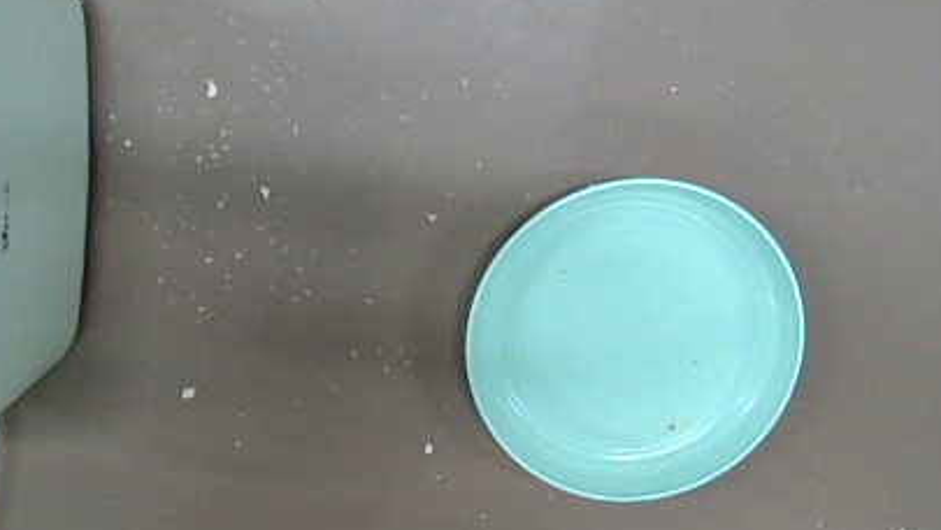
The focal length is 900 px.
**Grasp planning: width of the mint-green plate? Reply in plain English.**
Probably around 198 millimetres.

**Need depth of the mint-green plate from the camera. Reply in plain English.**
About 539 millimetres.

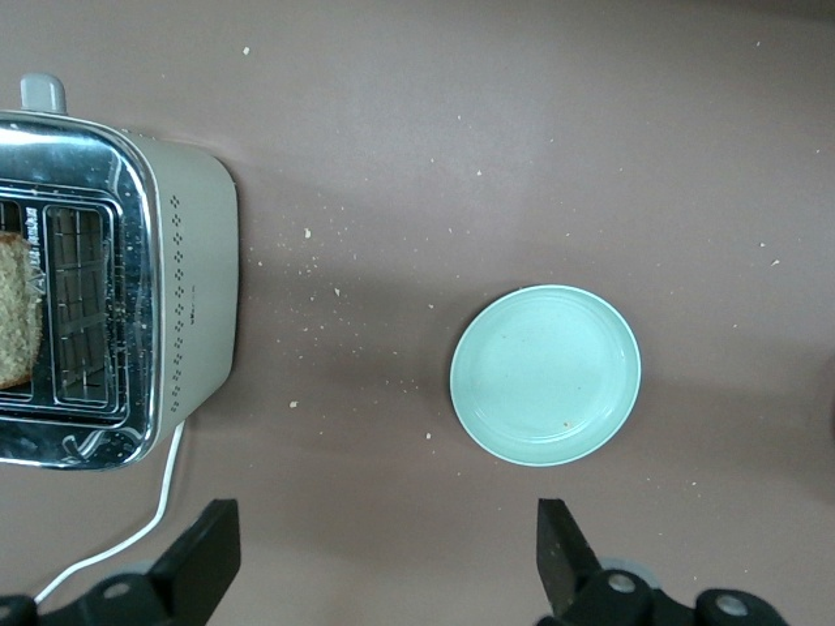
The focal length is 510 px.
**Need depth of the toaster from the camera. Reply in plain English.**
About 325 millimetres.

